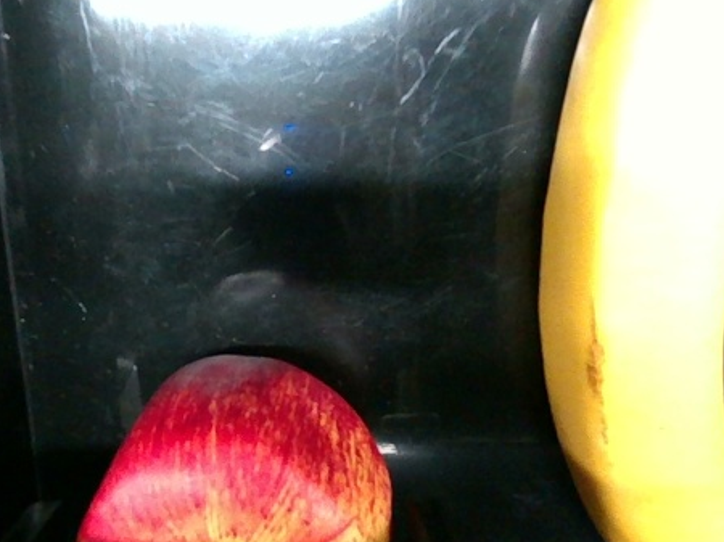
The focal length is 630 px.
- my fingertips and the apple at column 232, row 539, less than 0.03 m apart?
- no
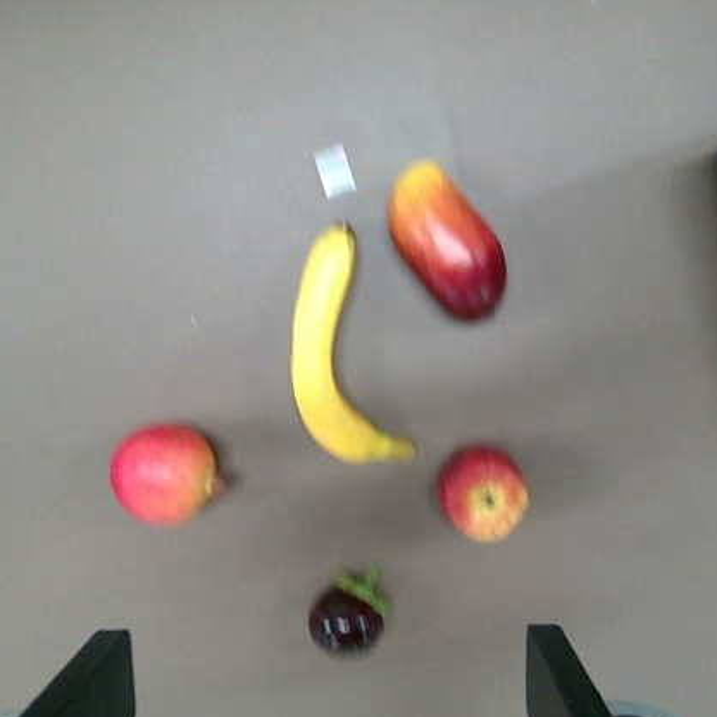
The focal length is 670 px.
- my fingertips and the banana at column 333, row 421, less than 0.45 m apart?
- yes
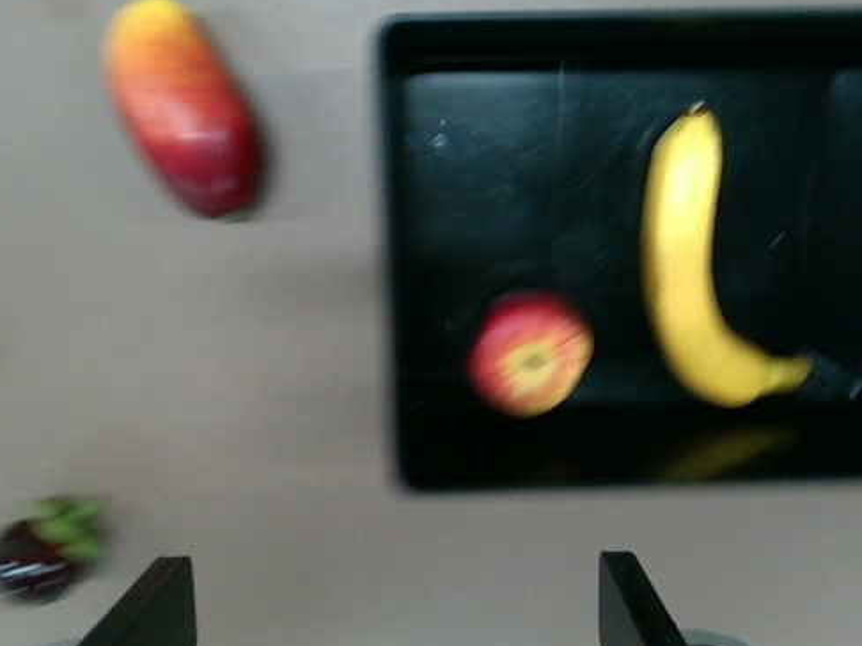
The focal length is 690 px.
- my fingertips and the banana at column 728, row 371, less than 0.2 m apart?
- no
